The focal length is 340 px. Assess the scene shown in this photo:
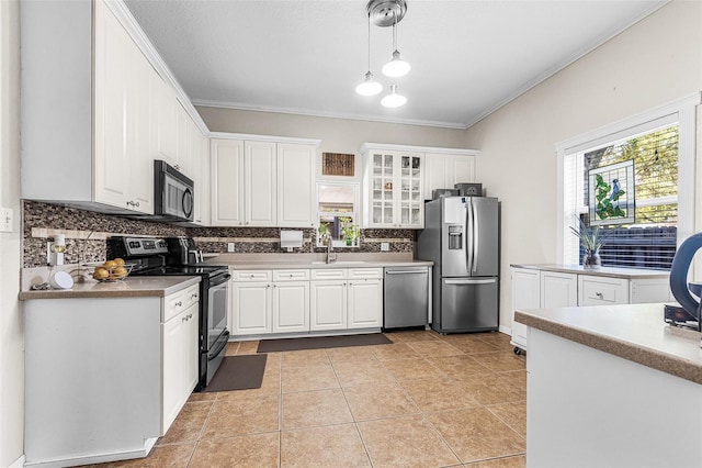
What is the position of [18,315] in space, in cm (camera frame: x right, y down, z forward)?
(-169, 42, 171)

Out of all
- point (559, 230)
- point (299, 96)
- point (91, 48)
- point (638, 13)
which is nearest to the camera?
point (91, 48)

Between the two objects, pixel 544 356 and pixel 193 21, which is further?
pixel 193 21

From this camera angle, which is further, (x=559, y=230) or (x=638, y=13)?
(x=559, y=230)

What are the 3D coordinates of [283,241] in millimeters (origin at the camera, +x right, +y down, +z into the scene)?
(-886, 94, 4406)

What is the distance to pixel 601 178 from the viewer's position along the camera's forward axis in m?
3.09

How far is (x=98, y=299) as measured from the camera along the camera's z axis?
180 cm

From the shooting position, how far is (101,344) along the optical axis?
181 cm

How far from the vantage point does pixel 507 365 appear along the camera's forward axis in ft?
10.4

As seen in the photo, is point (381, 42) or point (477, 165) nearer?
point (381, 42)

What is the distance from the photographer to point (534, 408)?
3.64ft

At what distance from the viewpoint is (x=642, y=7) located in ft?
8.32

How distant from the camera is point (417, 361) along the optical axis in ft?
10.7

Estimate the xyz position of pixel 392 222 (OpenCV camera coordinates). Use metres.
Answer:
(0.57, -0.16, 4.65)

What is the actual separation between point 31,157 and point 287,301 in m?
2.69

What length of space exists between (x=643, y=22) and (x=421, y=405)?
3.40 meters

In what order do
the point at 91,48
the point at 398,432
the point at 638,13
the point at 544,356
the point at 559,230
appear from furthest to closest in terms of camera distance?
the point at 559,230, the point at 638,13, the point at 398,432, the point at 91,48, the point at 544,356

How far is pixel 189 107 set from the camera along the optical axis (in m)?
3.23

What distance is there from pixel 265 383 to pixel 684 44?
13.1 feet

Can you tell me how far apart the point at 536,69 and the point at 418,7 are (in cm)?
171

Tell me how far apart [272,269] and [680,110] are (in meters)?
3.81

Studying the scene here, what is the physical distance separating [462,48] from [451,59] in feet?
0.65

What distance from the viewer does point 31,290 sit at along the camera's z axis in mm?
1773
